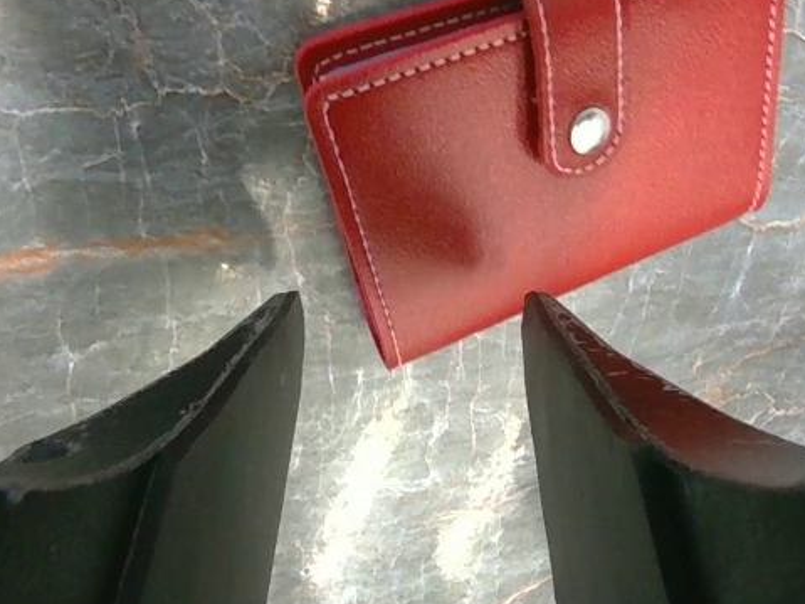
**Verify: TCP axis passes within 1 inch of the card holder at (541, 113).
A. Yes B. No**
B

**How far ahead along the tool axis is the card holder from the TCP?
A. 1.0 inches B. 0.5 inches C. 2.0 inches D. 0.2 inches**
A

